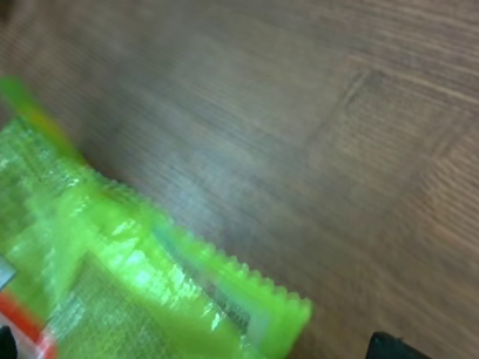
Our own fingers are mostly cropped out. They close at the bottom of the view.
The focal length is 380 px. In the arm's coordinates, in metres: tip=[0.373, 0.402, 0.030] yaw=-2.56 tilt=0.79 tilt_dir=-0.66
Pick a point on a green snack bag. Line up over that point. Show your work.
Green snack bag: pixel (159, 329)
Going straight down, the gripper lands at: (197, 348)
Gap right in the picture ≈ -0.013 m
Gap up in the picture ≈ 0.005 m
Picture right, in the arm's axes = (cos(yaw), sin(yaw)) = (cos(-2.56), sin(-2.56)) = (-0.836, -0.549)
Picture up, in the arm's axes = (-sin(yaw), cos(yaw)) = (0.549, -0.836)
Move = gap right × picture right + gap up × picture up = -0.013 × (-0.836, -0.549) + 0.005 × (0.549, -0.836) = (0.014, 0.003) m
Target = tip + move = (0.373, 0.402) + (0.014, 0.003) = (0.387, 0.405) m
Length of the move = √(0.014² + 0.003²) = 0.014 m
Already lined up (within 0.02 m)? 0.014 < 0.02, so yes
